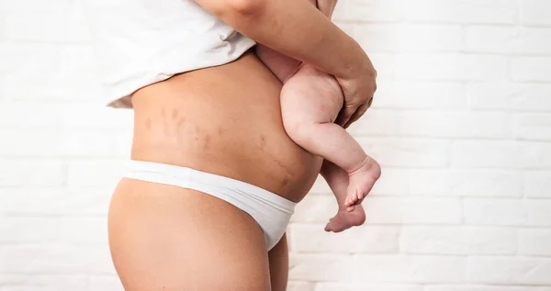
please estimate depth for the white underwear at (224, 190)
1.30 m or so.
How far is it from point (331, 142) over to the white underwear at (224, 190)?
Somewhere around 0.21 m.
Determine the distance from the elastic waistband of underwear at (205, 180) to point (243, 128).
About 0.11 m.
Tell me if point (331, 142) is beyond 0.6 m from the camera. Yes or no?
Yes.
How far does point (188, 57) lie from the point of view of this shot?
Roughly 1.34 m.
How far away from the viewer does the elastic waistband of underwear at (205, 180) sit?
Close to 1.29 m.
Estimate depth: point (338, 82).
I'd estimate 1.46 m.
